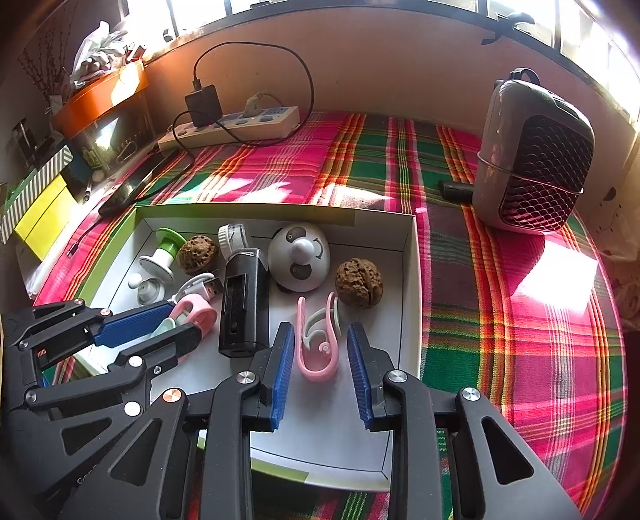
Input: Drawing a vertical line through the pink clip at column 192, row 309, how many of the walnut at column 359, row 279 and the pink clip lie strictly to its right in the picture: none or one?
Output: one
Input: If I tell you to grab whichever is farther right in the image, which do you take, the pink clip or the walnut?
Output: the walnut
